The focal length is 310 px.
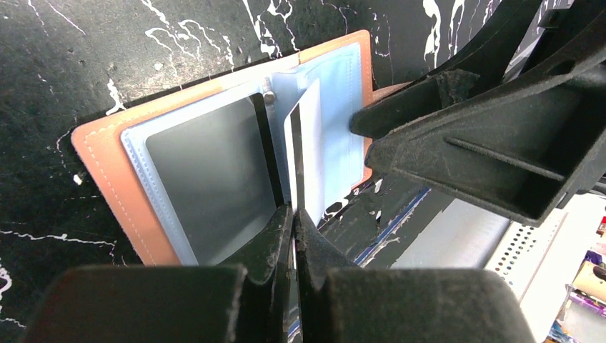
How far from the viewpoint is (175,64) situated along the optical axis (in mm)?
119

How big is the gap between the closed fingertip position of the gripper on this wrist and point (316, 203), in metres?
0.041

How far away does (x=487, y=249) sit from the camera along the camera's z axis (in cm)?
64.8

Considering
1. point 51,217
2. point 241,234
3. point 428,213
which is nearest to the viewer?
point 51,217

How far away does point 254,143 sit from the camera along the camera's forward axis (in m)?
0.152

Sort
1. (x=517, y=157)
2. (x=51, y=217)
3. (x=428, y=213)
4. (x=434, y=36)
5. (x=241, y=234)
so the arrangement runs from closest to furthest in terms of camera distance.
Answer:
(x=51, y=217), (x=517, y=157), (x=241, y=234), (x=434, y=36), (x=428, y=213)

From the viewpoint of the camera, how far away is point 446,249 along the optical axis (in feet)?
1.463

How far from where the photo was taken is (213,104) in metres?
0.131

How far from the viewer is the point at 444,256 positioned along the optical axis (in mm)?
450

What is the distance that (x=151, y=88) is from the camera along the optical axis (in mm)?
116

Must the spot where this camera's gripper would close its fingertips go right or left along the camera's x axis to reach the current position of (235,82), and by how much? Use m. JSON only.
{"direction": "left", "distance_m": 0.025}

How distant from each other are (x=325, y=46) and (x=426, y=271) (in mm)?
154

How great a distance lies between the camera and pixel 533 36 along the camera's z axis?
176 millimetres

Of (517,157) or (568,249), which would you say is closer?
(517,157)

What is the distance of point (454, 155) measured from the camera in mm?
139

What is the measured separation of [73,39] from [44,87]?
0.058ft

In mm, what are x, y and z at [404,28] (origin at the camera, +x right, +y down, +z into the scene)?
(72, -99, 208)

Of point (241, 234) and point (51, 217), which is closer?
point (51, 217)

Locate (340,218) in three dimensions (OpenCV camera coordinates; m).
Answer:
(0.033, 0.034, 0.238)

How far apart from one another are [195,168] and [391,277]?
116mm

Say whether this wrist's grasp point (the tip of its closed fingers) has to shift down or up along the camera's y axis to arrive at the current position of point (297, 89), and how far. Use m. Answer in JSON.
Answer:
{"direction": "up", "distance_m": 0.057}

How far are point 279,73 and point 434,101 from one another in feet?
0.318

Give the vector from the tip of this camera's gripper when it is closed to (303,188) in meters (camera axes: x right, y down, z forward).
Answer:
(0.006, -0.010, 0.016)

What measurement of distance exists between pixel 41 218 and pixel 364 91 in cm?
17.2

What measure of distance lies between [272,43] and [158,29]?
0.171 ft

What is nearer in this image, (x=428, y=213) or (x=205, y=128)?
(x=205, y=128)

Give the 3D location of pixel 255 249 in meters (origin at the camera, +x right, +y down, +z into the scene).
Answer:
(-0.012, 0.022, 0.091)
